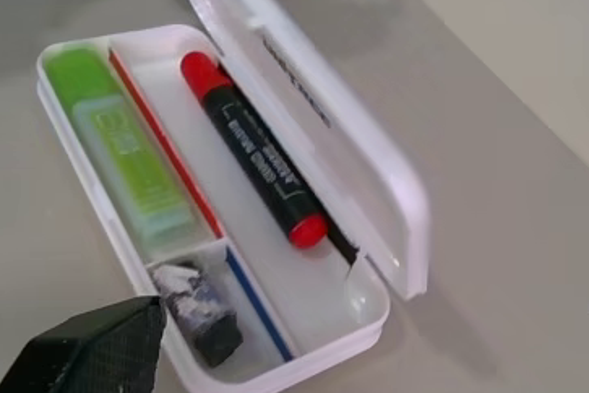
Q1. Please report the distance between the lens and the red marker at (292, 202). In cm, please.
A1. ~25.6 centimetres

Q2. Measure the width of the green highlighter at (151, 202) from the image. In cm, please.
A2. ~2.4 centimetres

Q3. Not the length, the width: how wide is the red marker at (292, 202) in cm?
A3. ~1.7 centimetres

Q4. How far from the red marker at (292, 202) is the green highlighter at (151, 202) in cm?
A4. ~5.5 centimetres

